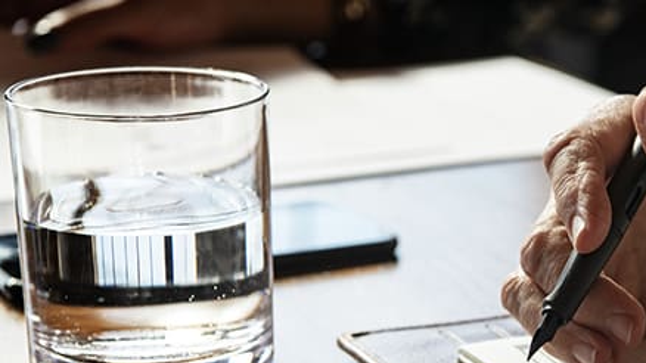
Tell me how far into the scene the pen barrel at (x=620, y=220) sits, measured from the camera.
727 mm.
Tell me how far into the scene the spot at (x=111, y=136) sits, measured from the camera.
695 mm.
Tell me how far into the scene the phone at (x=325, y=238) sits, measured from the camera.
867 mm.
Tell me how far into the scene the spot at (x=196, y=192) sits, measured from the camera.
724 mm.
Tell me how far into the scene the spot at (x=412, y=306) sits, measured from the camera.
807 mm.
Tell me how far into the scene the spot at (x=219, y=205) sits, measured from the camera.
720 mm.
